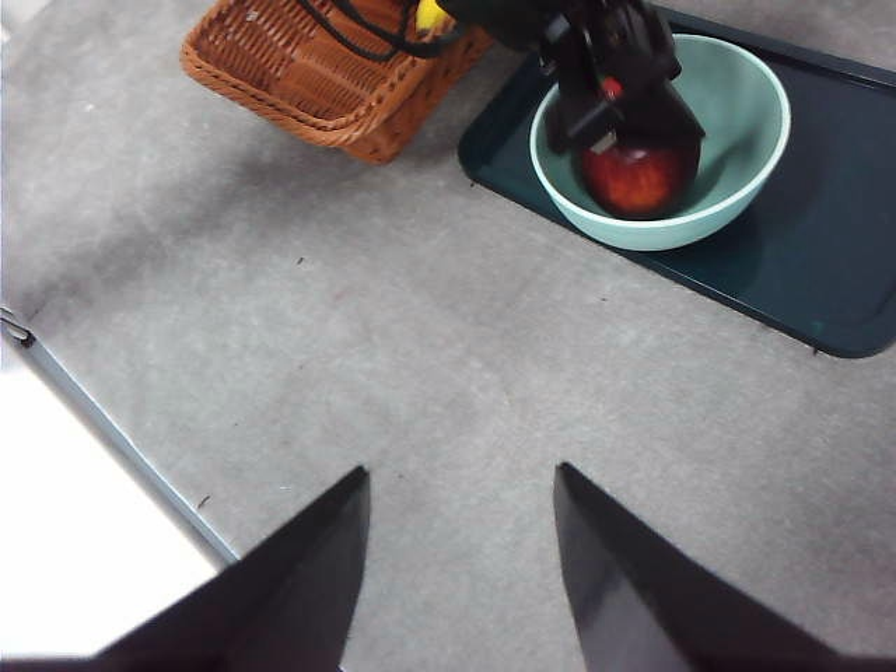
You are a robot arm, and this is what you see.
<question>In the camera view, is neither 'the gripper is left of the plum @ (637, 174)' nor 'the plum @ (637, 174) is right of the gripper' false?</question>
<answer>yes</answer>
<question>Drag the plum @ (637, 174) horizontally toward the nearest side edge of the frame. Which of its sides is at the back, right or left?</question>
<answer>left</answer>
